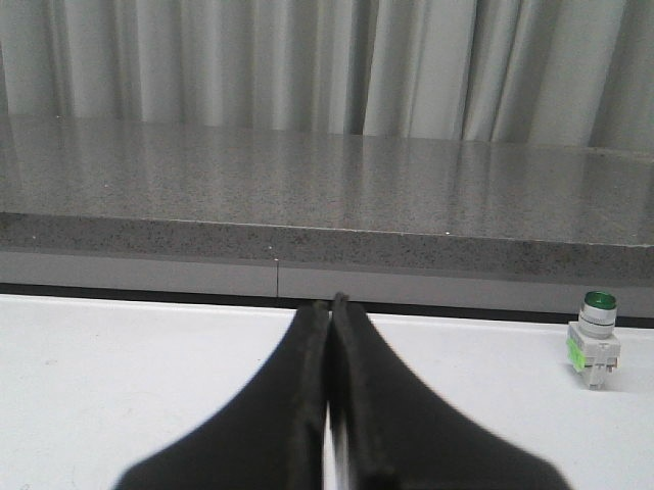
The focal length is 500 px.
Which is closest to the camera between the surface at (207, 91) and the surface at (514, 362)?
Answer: The surface at (514, 362)
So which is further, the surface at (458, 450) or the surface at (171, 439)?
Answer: The surface at (171, 439)
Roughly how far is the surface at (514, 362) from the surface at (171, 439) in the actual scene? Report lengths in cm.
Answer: Roughly 30.9cm
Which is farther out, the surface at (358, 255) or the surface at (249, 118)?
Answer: The surface at (249, 118)
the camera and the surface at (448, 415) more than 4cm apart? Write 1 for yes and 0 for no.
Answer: 1
